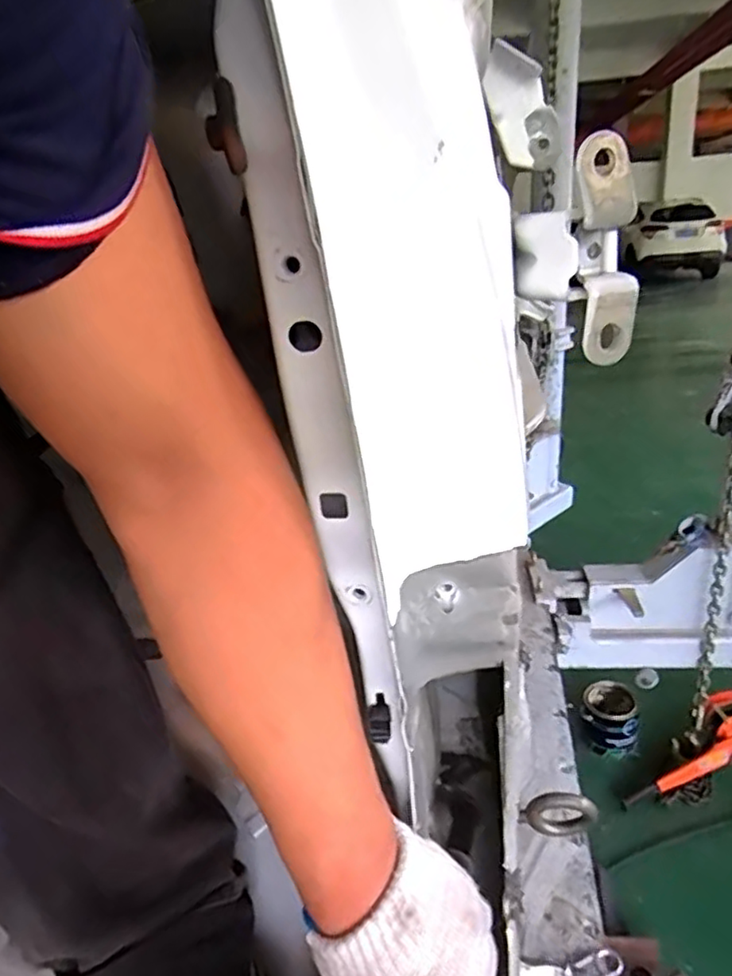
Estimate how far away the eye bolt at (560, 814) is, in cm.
63.3
